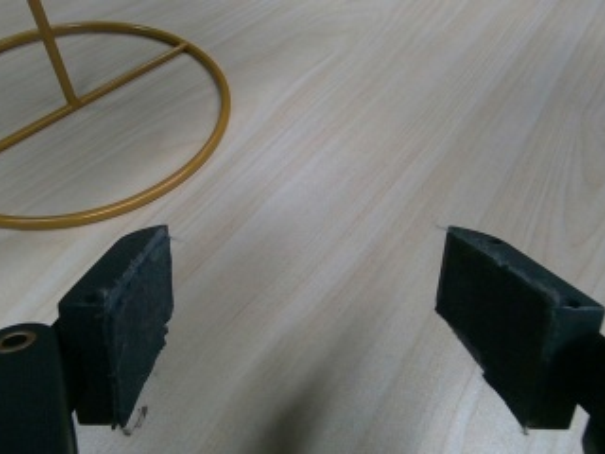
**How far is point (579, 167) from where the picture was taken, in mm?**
It's 224mm away.

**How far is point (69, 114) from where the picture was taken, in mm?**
It's 209mm away.

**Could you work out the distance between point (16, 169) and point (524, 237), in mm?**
About 238mm.

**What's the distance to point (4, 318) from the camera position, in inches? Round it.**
Estimated at 6in.

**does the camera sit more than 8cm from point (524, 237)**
Yes.

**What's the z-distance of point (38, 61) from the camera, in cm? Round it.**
I'd say 23cm.

